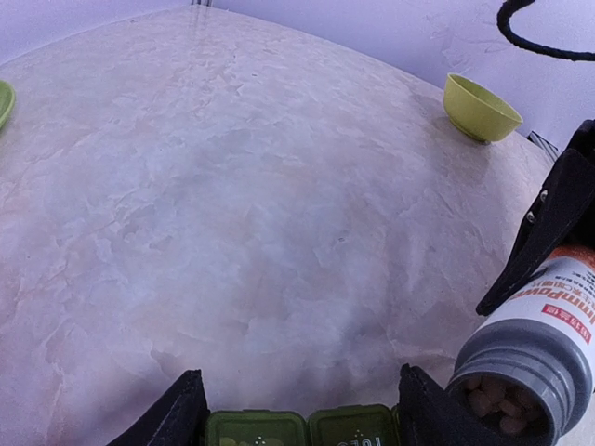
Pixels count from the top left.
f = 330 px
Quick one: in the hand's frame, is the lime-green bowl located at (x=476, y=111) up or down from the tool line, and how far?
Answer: up: 2.4 in
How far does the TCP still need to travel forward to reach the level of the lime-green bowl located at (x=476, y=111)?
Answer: 11.0 in
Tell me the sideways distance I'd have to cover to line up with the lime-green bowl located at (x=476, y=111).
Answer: right: 7.9 in
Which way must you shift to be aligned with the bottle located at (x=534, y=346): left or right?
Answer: right
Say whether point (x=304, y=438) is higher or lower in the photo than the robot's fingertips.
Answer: lower
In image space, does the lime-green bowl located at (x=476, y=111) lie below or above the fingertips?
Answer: above
